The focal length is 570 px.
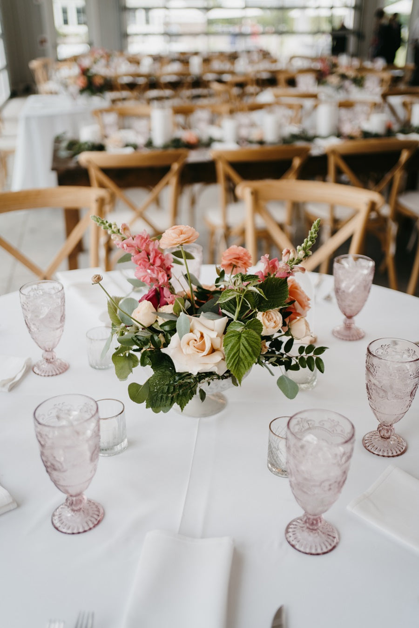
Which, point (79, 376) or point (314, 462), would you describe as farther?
point (79, 376)

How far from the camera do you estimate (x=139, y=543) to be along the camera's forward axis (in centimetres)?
75

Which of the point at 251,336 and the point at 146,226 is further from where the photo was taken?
the point at 146,226

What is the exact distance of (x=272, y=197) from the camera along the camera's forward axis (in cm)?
210

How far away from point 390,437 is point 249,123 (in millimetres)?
3345

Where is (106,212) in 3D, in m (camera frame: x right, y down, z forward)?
(-0.56, -0.56, 3.11)

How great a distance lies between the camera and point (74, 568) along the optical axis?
0.72 metres

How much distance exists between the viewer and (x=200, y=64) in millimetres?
9242

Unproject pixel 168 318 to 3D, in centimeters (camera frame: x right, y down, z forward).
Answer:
(-6, 1, 89)

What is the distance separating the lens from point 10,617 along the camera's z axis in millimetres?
653

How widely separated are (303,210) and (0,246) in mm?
2924

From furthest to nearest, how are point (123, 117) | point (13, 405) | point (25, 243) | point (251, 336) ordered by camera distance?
point (123, 117), point (25, 243), point (13, 405), point (251, 336)

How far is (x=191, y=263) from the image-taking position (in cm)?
128

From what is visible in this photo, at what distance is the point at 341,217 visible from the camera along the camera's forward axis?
3.21 m

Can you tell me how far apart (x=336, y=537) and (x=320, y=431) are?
14 cm

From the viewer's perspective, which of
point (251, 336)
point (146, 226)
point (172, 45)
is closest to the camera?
point (251, 336)

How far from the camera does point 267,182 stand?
2.10 m

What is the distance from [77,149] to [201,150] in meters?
0.74

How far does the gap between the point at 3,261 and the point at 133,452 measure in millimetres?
3178

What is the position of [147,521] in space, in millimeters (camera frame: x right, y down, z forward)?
(-87, 289, 788)

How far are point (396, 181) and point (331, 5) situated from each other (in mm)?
12454

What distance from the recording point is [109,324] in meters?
1.31

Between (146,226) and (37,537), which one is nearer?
(37,537)
